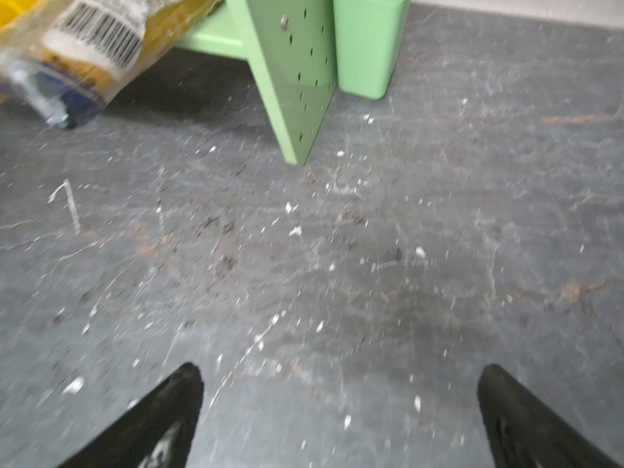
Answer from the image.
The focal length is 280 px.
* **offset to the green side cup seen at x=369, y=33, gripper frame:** 2 centimetres to the right / 11 centimetres up / 23 centimetres forward
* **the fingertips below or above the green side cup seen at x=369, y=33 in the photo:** below
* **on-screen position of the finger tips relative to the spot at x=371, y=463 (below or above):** above
